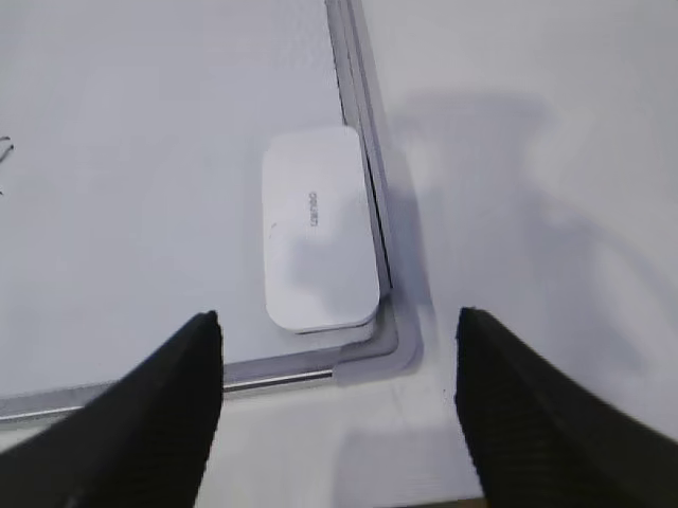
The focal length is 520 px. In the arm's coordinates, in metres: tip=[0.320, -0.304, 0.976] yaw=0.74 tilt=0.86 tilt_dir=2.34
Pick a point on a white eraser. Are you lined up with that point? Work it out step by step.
White eraser: pixel (321, 283)
Where the gripper would land if lowered vertically: (344, 415)
Gap right in the picture ≈ -0.009 m
Gap up in the picture ≈ 0.060 m
Picture right, in the arm's axes = (cos(yaw), sin(yaw)) = (cos(0.74), sin(0.74)) = (0.738, 0.674)
Picture up, in the arm's axes = (-sin(yaw), cos(yaw)) = (-0.674, 0.738)
Move = gap right * picture right + gap up * picture up = -0.009 * (0.738, 0.674) + 0.060 * (-0.674, 0.738) = (-0.047, 0.038) m
Target = tip + move = (0.320, -0.304) + (-0.047, 0.038) = (0.273, -0.266) m
Distance to move = sqrt((-0.047)^2 + 0.038^2) = 0.060 m
Lined up (within 0.02 m)? 0.060 >= 0.02, so no
